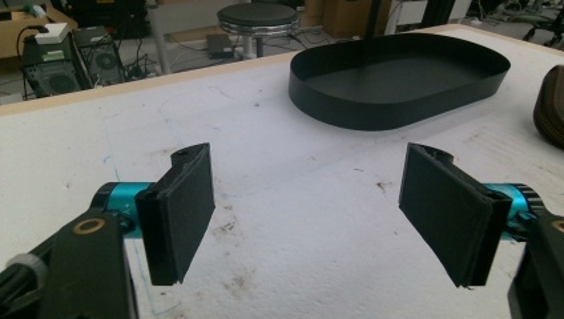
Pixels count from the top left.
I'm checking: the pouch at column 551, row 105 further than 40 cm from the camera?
No
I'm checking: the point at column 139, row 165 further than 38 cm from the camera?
No
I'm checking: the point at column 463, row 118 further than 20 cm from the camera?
Yes
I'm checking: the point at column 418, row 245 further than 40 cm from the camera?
No
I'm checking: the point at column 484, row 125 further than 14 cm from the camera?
Yes
